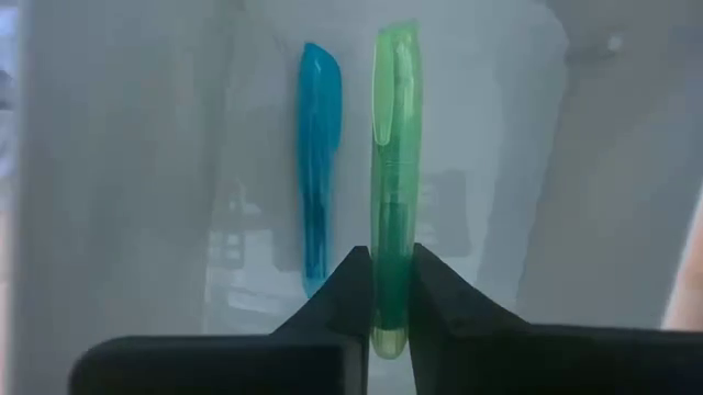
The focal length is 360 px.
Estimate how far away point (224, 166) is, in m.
0.129
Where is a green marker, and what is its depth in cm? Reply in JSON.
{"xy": [392, 165], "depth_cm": 8.7}
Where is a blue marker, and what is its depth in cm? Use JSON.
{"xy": [319, 165], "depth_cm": 12.8}
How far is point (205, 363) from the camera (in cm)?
3.4
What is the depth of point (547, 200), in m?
0.137
